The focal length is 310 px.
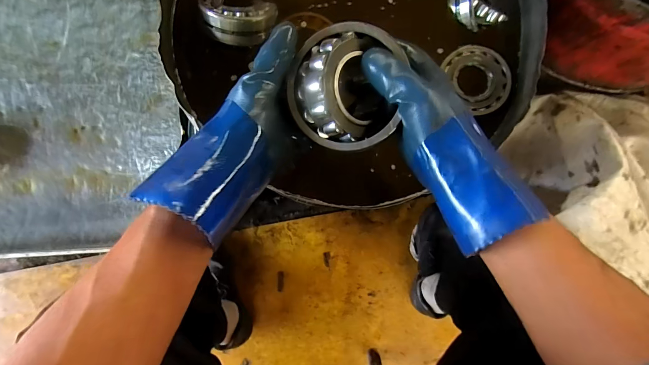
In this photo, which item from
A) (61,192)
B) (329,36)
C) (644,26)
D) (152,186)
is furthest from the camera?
(61,192)

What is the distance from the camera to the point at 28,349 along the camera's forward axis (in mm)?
215

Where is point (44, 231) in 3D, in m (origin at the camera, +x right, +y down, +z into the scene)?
(-0.622, 0.109, 0.693)

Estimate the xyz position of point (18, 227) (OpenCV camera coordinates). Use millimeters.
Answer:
(-672, 98, 683)

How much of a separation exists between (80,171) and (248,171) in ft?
2.03

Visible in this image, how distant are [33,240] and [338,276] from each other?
69.8cm

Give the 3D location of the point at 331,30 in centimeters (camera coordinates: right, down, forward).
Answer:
(0.6, -14.0, 28.6)

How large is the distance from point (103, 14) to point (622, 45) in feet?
3.37

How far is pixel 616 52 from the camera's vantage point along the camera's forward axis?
0.56 m

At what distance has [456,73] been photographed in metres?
0.51

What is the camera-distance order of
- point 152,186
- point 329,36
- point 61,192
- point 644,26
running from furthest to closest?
point 61,192
point 644,26
point 329,36
point 152,186

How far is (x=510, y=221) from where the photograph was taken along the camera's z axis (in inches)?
8.97

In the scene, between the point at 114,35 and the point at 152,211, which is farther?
the point at 114,35

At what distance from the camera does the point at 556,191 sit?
695 millimetres

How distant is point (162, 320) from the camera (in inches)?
9.83

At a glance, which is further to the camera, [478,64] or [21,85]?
[21,85]

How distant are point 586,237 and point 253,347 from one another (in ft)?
2.45

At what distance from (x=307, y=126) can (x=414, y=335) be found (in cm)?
73.9

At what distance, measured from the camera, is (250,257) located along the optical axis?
2.629ft

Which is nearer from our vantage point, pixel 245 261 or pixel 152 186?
pixel 152 186

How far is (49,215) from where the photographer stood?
68.7cm

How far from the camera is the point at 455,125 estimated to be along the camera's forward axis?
0.26 meters

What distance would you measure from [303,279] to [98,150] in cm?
56.2
